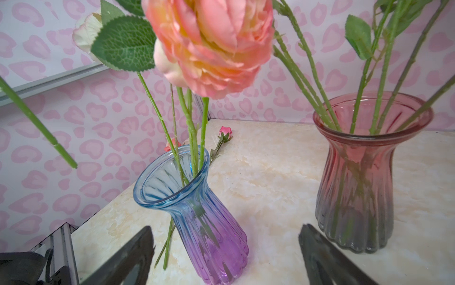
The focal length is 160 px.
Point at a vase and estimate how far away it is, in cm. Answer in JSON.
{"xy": [211, 232], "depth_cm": 22.4}
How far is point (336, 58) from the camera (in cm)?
45.5
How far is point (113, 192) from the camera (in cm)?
67.0
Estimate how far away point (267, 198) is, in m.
0.385
